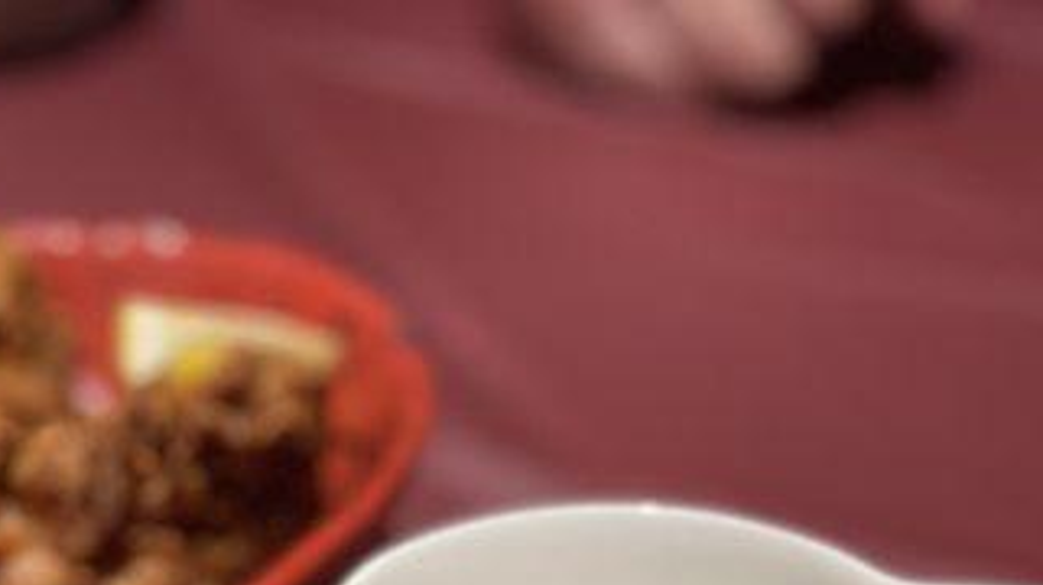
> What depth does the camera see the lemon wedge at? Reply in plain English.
Somewhere near 0.591m.
